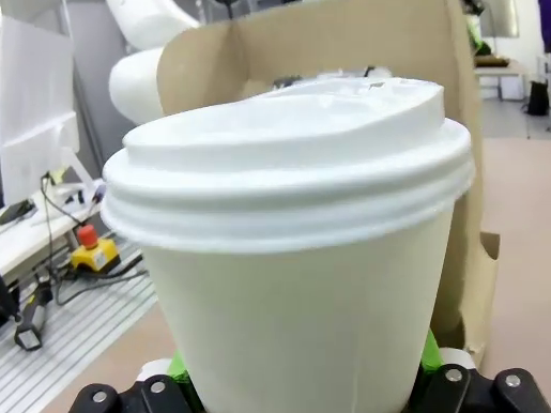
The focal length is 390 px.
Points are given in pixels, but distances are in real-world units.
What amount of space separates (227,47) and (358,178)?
103 millimetres

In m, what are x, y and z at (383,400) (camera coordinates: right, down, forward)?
(0.027, 0.048, 0.085)

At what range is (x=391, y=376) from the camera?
81 mm

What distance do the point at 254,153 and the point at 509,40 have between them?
6303 mm

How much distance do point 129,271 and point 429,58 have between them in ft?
2.467

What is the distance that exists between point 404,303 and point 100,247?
80.3 centimetres

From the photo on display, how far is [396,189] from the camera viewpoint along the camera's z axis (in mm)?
60

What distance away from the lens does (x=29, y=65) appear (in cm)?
68.9

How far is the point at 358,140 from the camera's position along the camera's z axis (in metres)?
0.060

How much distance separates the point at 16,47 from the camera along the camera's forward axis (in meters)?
0.598

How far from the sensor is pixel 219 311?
0.068 metres

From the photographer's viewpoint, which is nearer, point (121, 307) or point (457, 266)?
point (457, 266)

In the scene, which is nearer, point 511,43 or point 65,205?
point 65,205

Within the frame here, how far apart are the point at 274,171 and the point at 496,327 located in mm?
264

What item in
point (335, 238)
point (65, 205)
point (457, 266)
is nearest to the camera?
point (335, 238)

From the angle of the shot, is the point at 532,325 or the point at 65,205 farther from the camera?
the point at 65,205

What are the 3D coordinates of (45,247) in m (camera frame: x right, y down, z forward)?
(-0.531, 0.091, 0.787)

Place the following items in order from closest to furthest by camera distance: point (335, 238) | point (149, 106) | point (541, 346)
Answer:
point (335, 238), point (541, 346), point (149, 106)

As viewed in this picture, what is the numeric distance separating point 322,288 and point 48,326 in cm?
73.1

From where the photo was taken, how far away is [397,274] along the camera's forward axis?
66mm

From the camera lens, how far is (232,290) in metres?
0.064

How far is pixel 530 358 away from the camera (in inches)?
8.22

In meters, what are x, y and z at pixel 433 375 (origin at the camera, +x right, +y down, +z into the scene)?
(0.044, 0.046, 0.095)
